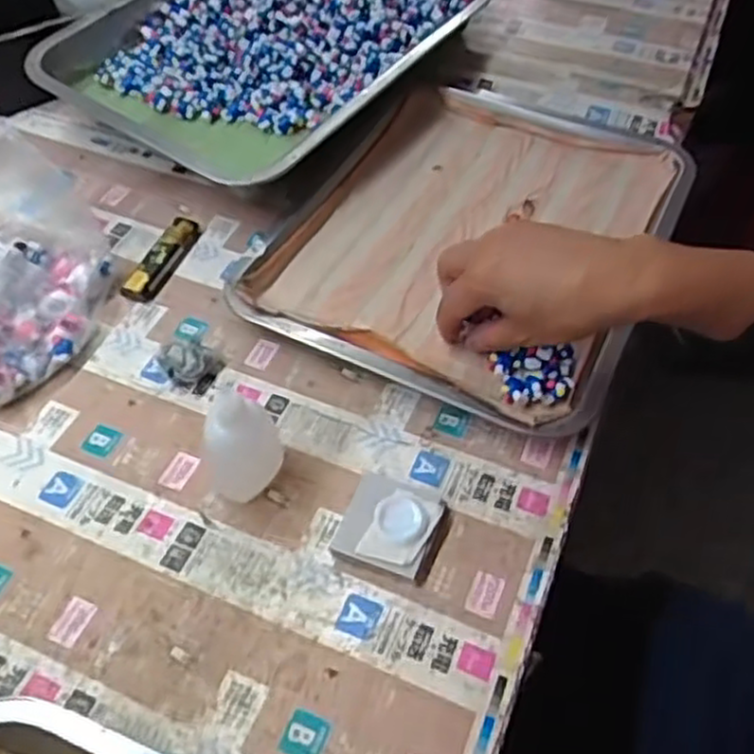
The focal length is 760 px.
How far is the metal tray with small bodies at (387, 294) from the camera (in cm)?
57.1
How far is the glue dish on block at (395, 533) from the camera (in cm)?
41.5
